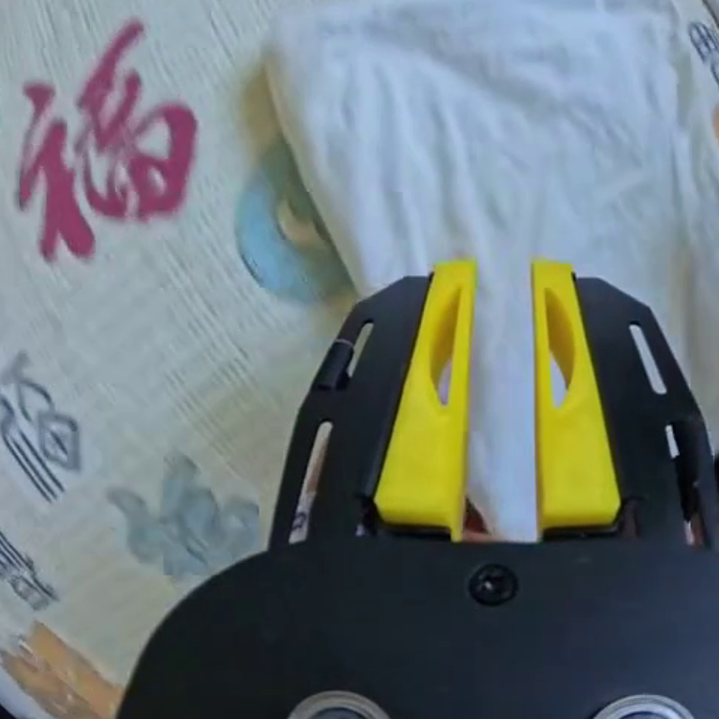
what depth is the point at <162, 6> at
Answer: 0.168 m
Tell me how far into the scene the point at <445, 120> sits, measured from the camera.
Answer: 0.191 m
What is the Euclidean distance between the point at <399, 81> and the point at <430, 433>?
Answer: 0.188 m
Compared with the point at <430, 433>, is the point at <399, 81> closer to the camera? True or false?
Answer: False
Depth to the point at <301, 95>, please.
Answer: 0.178 m
depth of the point at <331, 595>
Answer: 0.057 m
Less than 0.6 m between the lens and the point at <691, 355>? True or false?
Answer: True
Compute the norm of the vector from the point at <445, 120> to the point at <691, 355>.
Answer: 0.233 m
